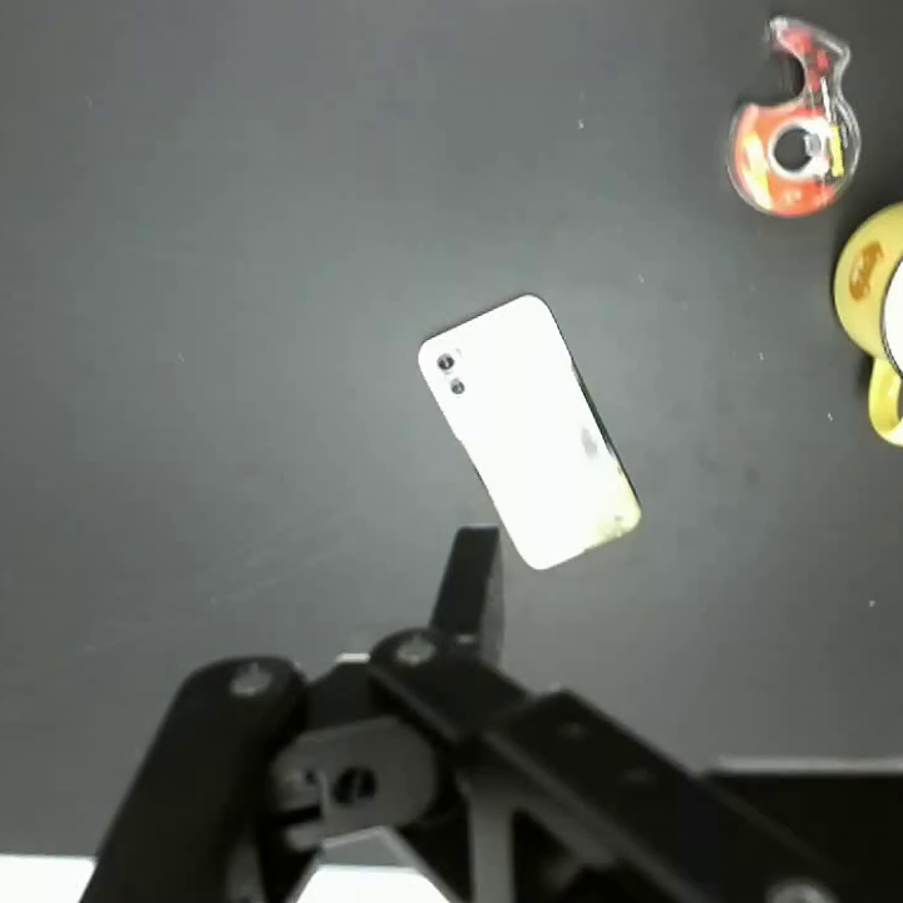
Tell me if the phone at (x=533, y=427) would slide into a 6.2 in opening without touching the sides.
yes
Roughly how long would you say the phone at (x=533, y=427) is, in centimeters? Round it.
15 cm
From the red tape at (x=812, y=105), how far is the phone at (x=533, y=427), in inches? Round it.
9 in
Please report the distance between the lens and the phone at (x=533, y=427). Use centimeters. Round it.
51 cm
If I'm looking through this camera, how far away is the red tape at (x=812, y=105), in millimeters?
462 mm
